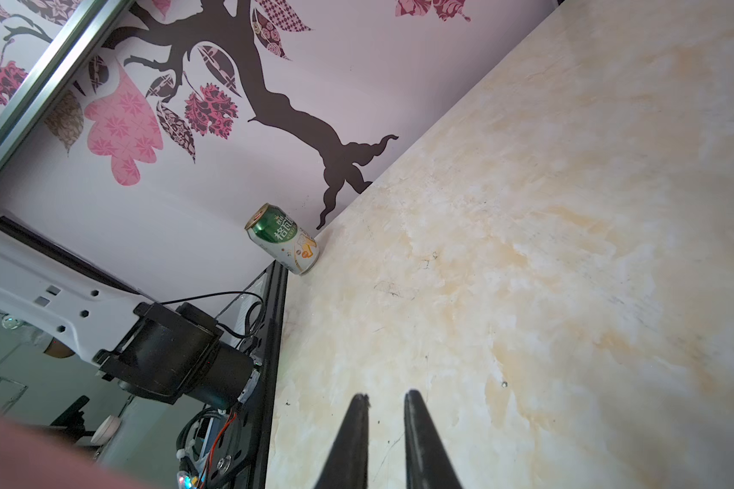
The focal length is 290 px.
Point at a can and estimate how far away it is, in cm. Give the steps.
Location: (274, 230)
Endpoints: (255, 214), (311, 265)
Size in the image = √((311 - 255)² + (265 - 214)²) = 76 px
Actual size ≈ 11.5 cm
Depth = focal length × actual size / size in the image = 290 × 11.5 / 76 = 43.9 cm
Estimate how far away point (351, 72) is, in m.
0.53
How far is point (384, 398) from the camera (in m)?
0.24
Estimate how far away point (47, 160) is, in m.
0.48
